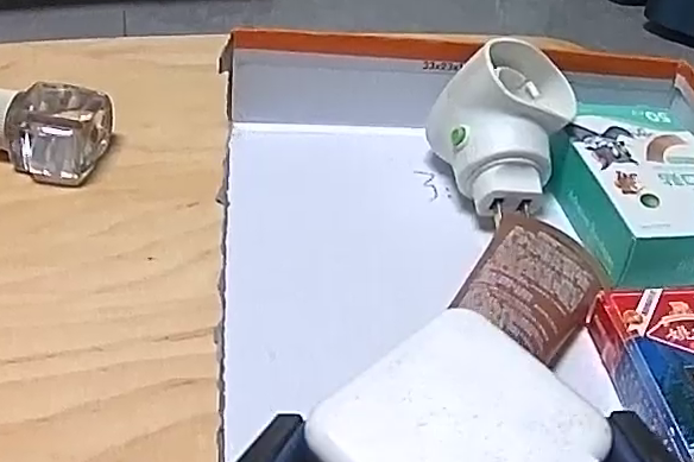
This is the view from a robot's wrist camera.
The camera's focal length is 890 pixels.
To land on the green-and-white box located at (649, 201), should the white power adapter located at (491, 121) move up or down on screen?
Down.
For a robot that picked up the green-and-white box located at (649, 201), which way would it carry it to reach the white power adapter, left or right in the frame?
Left.
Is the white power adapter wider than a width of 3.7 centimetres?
Yep.
